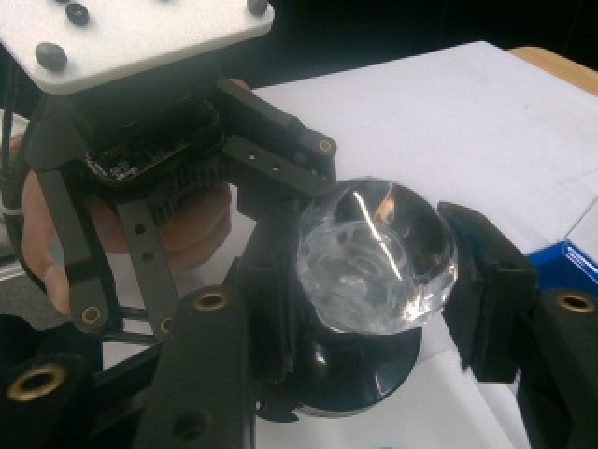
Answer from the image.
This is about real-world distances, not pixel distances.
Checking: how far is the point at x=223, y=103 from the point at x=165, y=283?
7.3 centimeters
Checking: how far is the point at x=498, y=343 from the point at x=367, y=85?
42.4 centimeters
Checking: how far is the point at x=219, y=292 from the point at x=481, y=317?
5.0 centimeters
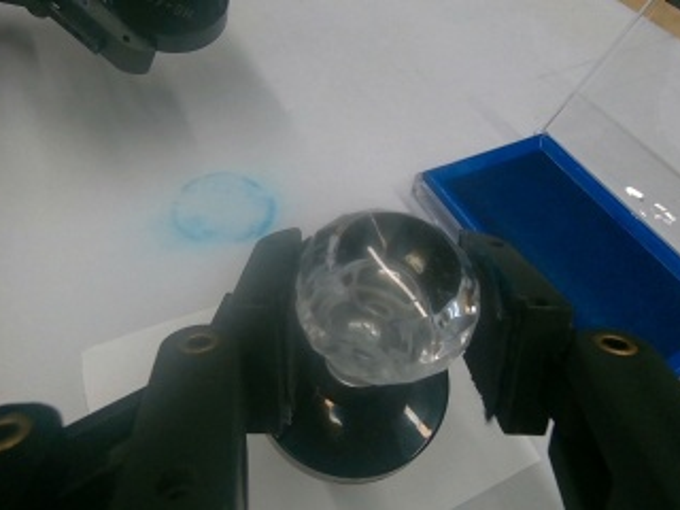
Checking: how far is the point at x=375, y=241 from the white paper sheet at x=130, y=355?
13.2 centimeters
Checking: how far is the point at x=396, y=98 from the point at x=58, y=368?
22.9 centimeters
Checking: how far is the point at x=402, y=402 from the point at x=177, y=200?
16.3 centimeters
